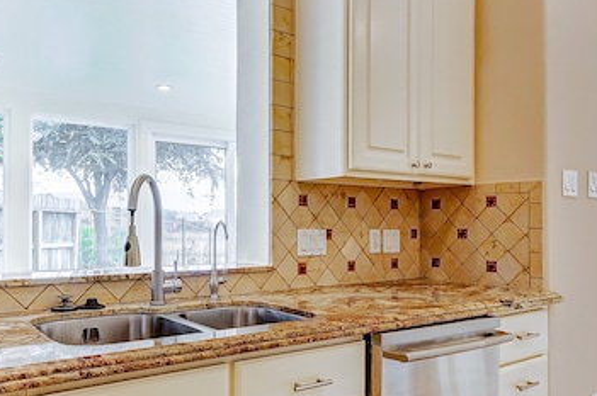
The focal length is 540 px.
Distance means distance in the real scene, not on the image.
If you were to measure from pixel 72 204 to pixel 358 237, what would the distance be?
3836mm

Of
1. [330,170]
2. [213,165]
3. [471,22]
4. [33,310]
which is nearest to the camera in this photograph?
[33,310]

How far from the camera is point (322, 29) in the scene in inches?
87.5

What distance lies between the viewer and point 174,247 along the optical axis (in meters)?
5.56

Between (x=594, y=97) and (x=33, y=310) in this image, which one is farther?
(x=594, y=97)

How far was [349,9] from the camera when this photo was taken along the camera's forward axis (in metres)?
2.12

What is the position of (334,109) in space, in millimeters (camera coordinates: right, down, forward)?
(133, -346, 2153)

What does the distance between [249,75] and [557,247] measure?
4.94ft

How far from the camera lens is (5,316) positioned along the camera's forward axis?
5.10 feet

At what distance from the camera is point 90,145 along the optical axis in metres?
5.56

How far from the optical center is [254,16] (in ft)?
7.77

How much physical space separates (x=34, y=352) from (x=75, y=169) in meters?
4.70

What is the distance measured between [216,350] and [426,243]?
1764 millimetres

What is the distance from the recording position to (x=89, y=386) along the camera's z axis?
3.64ft

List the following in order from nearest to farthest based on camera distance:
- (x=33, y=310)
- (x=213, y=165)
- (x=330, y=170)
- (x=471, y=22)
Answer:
(x=33, y=310), (x=330, y=170), (x=471, y=22), (x=213, y=165)

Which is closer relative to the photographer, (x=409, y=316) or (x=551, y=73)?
(x=409, y=316)

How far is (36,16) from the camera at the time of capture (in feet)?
12.1

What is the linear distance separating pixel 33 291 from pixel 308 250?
1145mm

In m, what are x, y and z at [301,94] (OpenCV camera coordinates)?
(0.01, -0.44, 2.32)

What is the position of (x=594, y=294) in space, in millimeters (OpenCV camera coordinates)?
(1335, 443, 2604)

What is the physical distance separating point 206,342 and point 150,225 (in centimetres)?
452

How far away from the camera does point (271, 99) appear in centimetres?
229

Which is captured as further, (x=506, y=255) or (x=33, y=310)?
(x=506, y=255)
